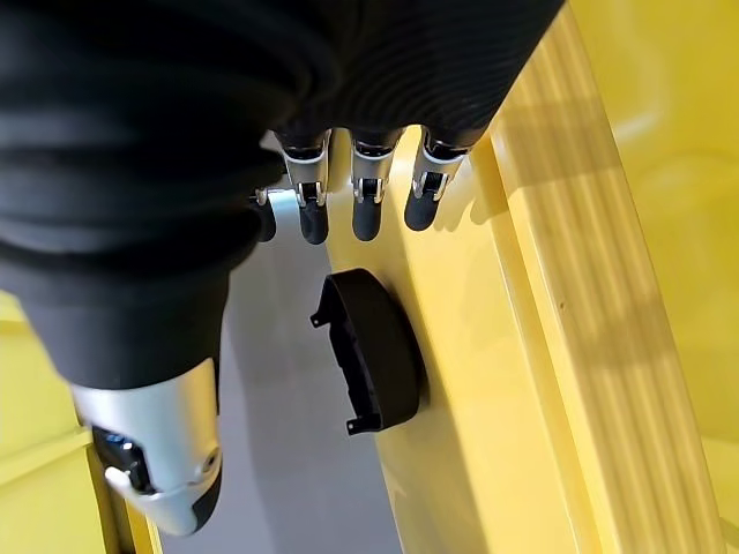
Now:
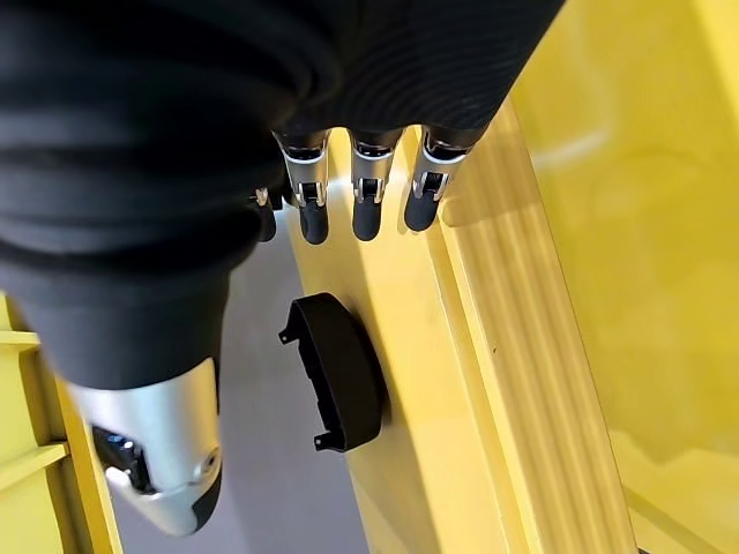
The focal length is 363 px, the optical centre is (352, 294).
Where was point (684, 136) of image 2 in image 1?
out of view
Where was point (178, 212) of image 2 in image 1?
on the gripper
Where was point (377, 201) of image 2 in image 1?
on the gripper
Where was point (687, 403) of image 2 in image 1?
out of view
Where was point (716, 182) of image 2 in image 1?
out of view
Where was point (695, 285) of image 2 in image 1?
out of view
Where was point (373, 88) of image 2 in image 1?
on the gripper
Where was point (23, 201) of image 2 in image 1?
on the gripper
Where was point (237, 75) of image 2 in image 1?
on the gripper
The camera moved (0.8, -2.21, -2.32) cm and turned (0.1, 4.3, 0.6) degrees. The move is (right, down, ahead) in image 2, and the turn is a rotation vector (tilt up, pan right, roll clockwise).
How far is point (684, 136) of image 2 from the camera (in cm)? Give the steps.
Match in image 1: out of view, so can't triangulate
Depth by eye ≈ 15.1 cm
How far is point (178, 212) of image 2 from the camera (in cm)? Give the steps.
Match in image 1: it moves with the camera, so can't triangulate
Depth by eye ≈ 5.0 cm
